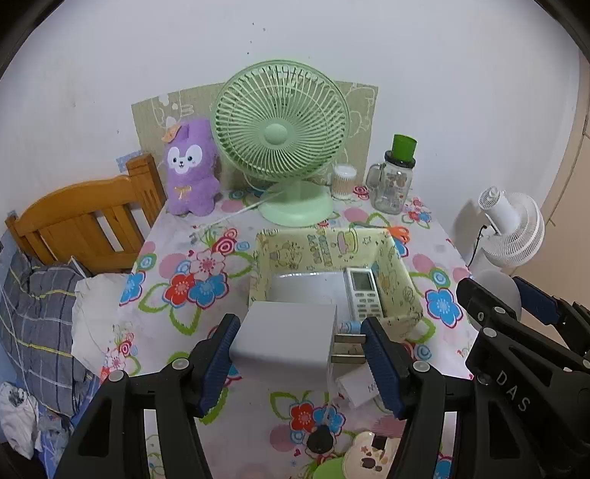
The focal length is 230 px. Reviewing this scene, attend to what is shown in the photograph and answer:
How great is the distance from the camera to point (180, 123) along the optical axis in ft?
1.49

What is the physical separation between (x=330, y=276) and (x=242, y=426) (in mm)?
263

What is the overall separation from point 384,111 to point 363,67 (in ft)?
0.42

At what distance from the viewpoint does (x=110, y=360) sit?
250 millimetres

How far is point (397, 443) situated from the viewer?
177 mm

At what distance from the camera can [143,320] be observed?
31.4 cm

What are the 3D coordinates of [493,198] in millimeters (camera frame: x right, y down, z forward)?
(609, -143, 522)

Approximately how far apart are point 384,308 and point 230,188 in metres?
0.48

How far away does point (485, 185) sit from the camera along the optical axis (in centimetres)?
64.5

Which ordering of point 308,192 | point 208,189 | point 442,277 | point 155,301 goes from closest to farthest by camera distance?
point 155,301, point 442,277, point 208,189, point 308,192

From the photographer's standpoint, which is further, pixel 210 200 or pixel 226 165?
pixel 226 165

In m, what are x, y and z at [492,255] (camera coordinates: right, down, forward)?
(0.663, 0.039, 0.579)

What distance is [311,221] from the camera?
19.30 inches

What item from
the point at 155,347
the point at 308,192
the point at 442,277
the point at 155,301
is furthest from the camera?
the point at 308,192

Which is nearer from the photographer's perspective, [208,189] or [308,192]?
[208,189]

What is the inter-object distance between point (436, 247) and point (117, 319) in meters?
0.65

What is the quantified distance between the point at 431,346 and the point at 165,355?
1.318ft

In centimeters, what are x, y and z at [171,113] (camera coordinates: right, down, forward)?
(-29.2, -30.4, 44.1)

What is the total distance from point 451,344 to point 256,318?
34.6 cm

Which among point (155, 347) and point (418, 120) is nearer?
point (155, 347)

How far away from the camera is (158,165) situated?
523mm

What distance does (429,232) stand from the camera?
48.5 centimetres

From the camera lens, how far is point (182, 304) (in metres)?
0.34
